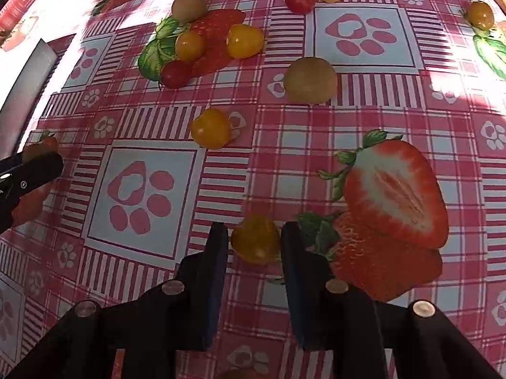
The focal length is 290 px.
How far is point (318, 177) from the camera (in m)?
0.140
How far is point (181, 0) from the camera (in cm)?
20.1
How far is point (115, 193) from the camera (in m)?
0.164
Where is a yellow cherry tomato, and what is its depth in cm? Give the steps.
Pixel: (211, 128)
Opposite edges: (196, 142), (227, 117)
Size in pixels = √((227 − 196)² + (142 − 117)²) = 40 px
Physical size ≈ 2.1 cm
Depth = focal length × physical size / size in pixels = 290 × 2.1 / 40 = 15.2 cm
